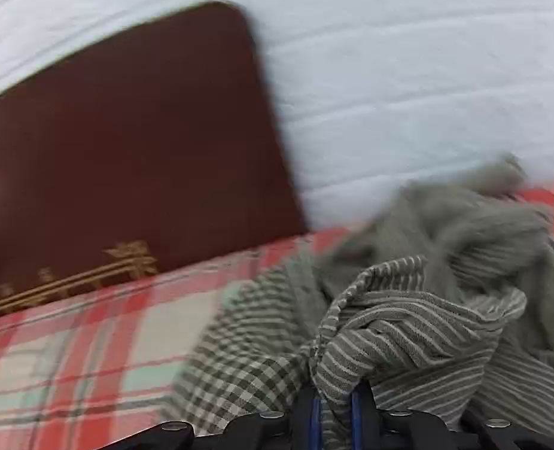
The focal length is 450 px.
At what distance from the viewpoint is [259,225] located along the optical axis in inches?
16.09

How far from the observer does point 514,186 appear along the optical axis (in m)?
0.354

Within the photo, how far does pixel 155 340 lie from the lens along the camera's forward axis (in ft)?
1.107

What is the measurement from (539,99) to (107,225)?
421 mm

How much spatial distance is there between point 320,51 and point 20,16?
275 mm

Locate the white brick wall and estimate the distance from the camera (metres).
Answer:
(433, 32), 0.333 metres

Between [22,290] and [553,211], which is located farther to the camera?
[22,290]

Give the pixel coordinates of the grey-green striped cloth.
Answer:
(408, 325)

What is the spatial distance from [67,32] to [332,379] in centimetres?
36.8

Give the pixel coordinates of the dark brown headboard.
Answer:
(86, 169)

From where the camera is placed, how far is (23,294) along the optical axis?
444mm

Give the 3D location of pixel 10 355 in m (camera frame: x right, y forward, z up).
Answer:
(-0.273, 0.380, -0.121)

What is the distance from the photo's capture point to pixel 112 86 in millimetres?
351

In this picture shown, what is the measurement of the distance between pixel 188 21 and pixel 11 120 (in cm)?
19.0

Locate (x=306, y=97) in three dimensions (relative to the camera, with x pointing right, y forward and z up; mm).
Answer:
(23, 364, 107)

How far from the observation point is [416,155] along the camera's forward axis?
382 mm

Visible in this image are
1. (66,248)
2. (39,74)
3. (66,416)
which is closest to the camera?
(66,416)

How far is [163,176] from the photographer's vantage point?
38.8 cm

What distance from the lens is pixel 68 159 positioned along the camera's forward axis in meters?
0.378

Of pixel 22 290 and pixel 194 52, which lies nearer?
pixel 194 52
